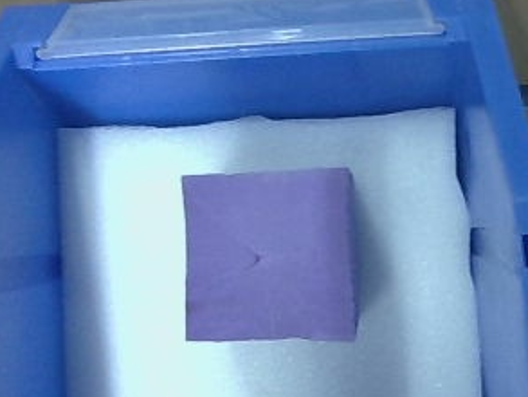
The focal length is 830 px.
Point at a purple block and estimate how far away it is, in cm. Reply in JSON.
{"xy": [271, 264], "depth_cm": 29.1}
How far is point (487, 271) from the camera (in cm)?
30.9
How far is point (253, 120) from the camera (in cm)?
35.7
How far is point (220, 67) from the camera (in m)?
0.33
